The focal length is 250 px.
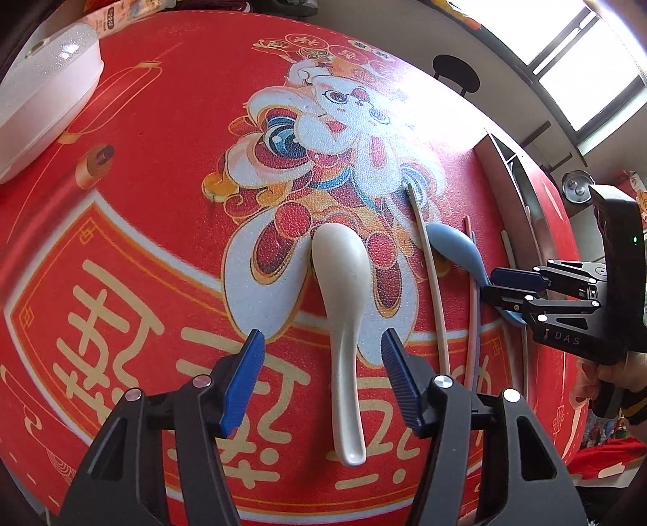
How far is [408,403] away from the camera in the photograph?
7.0 centimetres

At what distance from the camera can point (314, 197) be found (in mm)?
171

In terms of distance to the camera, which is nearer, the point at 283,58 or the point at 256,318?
the point at 256,318

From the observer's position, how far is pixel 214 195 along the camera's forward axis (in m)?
0.147

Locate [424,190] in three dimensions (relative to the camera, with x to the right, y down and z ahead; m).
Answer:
(0.098, -0.075, 0.215)

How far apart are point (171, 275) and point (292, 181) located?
0.104 meters

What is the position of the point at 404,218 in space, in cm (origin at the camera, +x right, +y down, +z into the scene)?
(6.7, -4.1, 19.2)

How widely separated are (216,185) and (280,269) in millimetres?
73

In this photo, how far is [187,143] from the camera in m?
0.153

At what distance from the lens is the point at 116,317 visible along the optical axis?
0.104 meters

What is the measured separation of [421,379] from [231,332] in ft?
0.319

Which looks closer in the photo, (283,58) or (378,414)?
(378,414)

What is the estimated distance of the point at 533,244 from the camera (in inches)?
7.99

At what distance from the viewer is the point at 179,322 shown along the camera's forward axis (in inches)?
4.60

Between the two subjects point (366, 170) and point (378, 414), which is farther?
point (366, 170)

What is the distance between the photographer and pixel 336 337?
5.25 inches

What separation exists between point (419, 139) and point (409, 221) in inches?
5.27

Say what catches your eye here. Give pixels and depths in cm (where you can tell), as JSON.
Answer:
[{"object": "white spoon", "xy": [341, 291], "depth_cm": 13.5}, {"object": "black stool", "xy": [455, 72]}, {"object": "white lidded dish", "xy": [40, 92]}]
